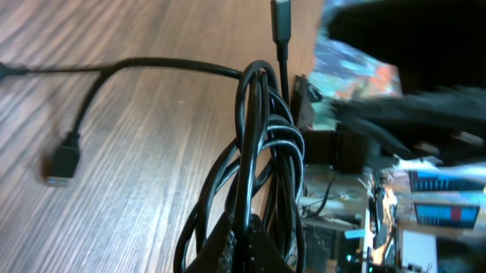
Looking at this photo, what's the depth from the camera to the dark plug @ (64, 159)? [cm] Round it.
Approx. 18 cm.
